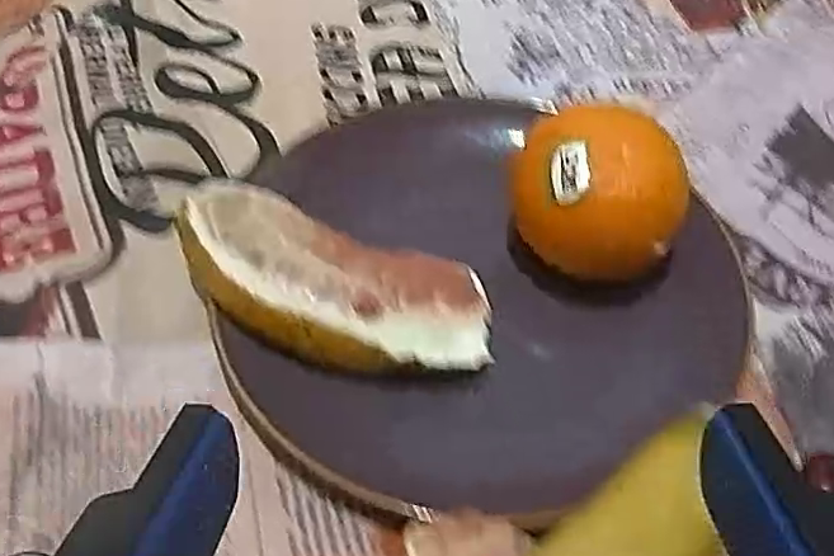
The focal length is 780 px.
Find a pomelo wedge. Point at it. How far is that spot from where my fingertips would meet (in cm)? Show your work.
Where the fingertips would meet: at (472, 418), depth ≈ 13.1 cm
Pomelo wedge: at (333, 291), depth ≈ 24.9 cm
Ahead = object depth - fingertip depth = 24.9 - 13.1 = 11.8 cm
Right of the fingertips ≈ -4.5 cm
Down from the fingertips ≈ -1.0 cm
Total distance = sqrt(ahead^2 + right^2 + down^2) = sqrt(11.8^2 + (-4.5)^2 + (-1.0)^2) = 12.7 cm
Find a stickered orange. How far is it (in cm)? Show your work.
Location: (601, 191)
Edge pixels: (509, 194), (692, 194)
Size in the image = 692 - 509 = 183 px
Physical size ≈ 6.6 cm
Distance = focal length * physical size / size in the image = 780 * 6.6 / 183 = 28.1 cm
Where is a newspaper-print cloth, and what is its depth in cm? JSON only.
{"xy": [343, 5], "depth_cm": 44.1}
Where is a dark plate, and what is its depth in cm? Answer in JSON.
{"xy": [598, 411], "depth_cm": 25.7}
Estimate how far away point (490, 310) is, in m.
0.28
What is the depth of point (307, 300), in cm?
24.4
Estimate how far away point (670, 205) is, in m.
0.27
